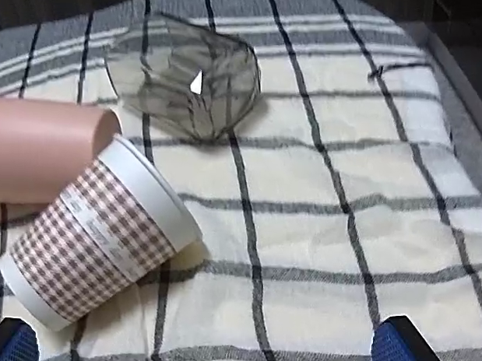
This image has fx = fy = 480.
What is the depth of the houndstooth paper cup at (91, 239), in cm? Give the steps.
Actual span ≈ 5.6 cm
Edges: (54, 202), (134, 281)
Span in the image = √((134 - 54)² + (281 - 202)²) = 112 px
Distance from the camera = focal length × actual span / span in the image = 480 × 5.6 / 112 = 24.0 cm
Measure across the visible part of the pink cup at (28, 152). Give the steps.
Actual span ≈ 6.5 cm
Edges: (24, 203), (33, 99)
Span in the image = √((33 - 24)² + (203 - 99)²) = 104 px
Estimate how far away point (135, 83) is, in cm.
32.6
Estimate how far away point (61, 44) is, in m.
0.448
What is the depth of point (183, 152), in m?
0.324
